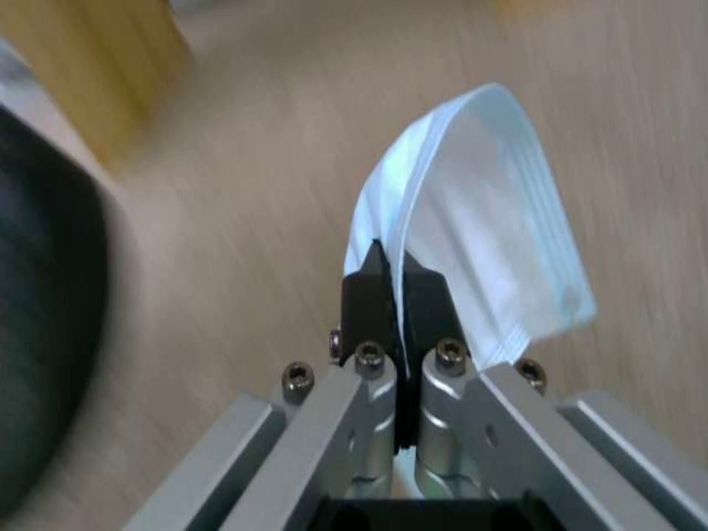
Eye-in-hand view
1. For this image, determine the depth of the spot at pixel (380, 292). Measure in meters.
~0.119 m
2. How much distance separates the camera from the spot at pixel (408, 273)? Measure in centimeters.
~12.5 cm
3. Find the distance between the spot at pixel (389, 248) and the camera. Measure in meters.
~0.134 m
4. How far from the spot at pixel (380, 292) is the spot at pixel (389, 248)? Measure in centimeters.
~2.0 cm
